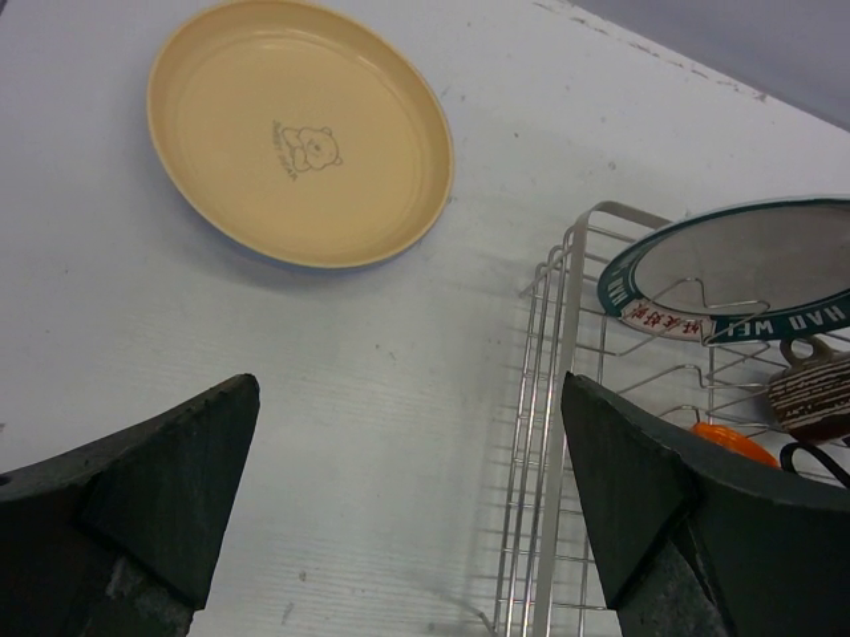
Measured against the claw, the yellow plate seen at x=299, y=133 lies left.
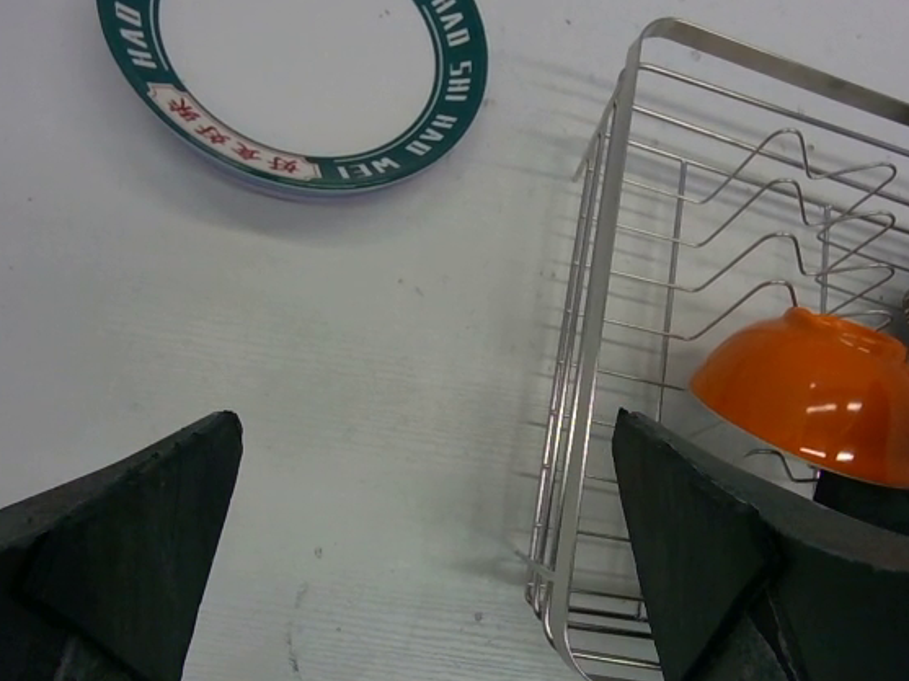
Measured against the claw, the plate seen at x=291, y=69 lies left.
